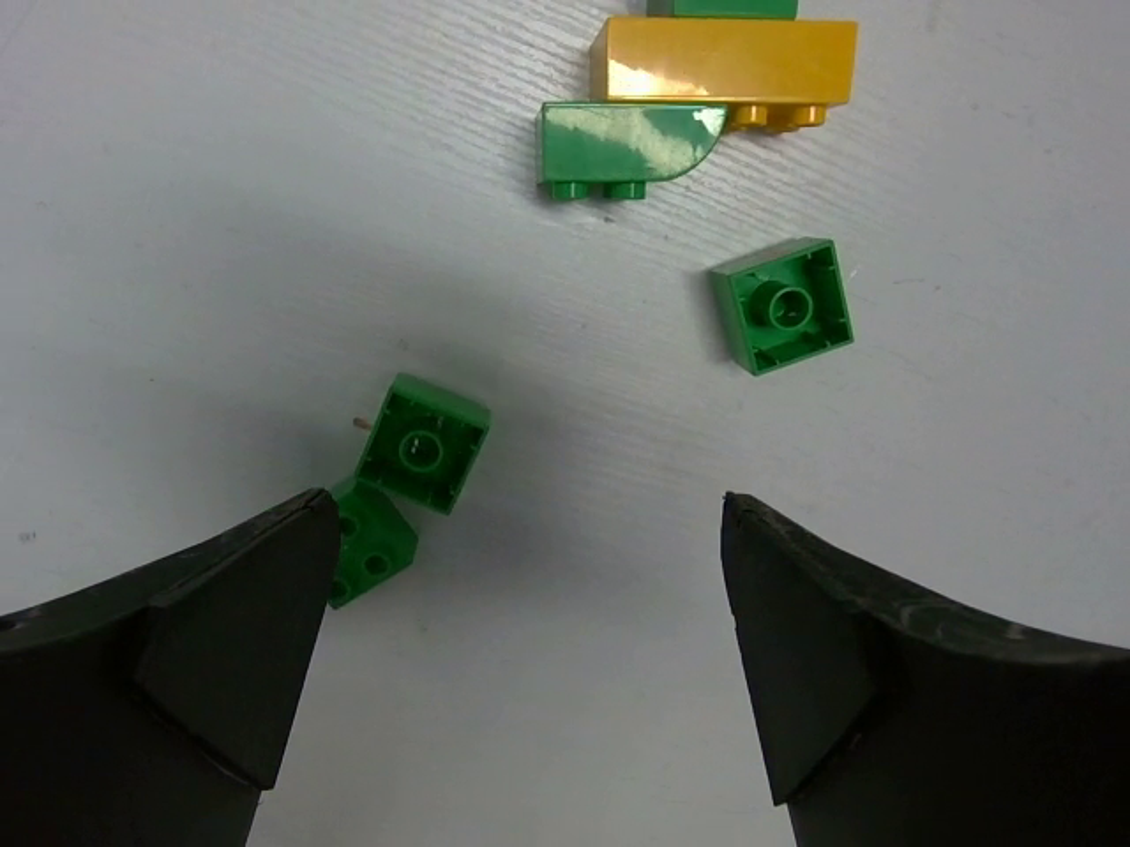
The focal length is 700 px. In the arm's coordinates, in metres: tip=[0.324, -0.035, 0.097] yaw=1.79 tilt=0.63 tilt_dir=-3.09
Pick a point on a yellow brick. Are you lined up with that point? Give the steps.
Yellow brick: at (779, 71)
Spot straight below the gripper: (507, 415)
Gap right in the image ≈ 0.069 m
Gap up in the image ≈ 0.097 m
Image right, in the arm's axes = (cos(yaw), sin(yaw)) = (cos(1.79), sin(1.79)) = (-0.217, 0.976)
Image up, in the arm's axes = (-sin(yaw), cos(yaw)) = (-0.976, -0.217)
Move = gap right × image right + gap up × image up = 0.069 × (-0.217, 0.976) + 0.097 × (-0.976, -0.217) = (-0.110, 0.046) m
Goal = tip + move = (0.324, -0.035) + (-0.110, 0.046) = (0.214, 0.011) m
Distance to move = √((-0.110)² + 0.046²) = 0.119 m
Lined up (within 0.02 m)? 0.119 ≥ 0.02, so no
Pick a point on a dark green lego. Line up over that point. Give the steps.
Dark green lego: at (783, 304)
Spot straight below the gripper: (507, 415)
Gap right in the image ≈ 0.085 m
Gap up in the image ≈ 0.037 m
Image right, in the arm's axes = (cos(yaw), sin(yaw)) = (cos(1.79), sin(1.79)) = (-0.217, 0.976)
Image up, in the arm's axes = (-sin(yaw), cos(yaw)) = (-0.976, -0.217)
Move = gap right × image right + gap up × image up = 0.085 × (-0.217, 0.976) + 0.037 × (-0.976, -0.217) = (-0.055, 0.075) m
Goal = tip + move = (0.324, -0.035) + (-0.055, 0.075) = (0.269, 0.040) m
Distance to move = √((-0.055)² + 0.075²) = 0.093 m
Already lined up (within 0.02 m)? 0.093 ≥ 0.02, so no
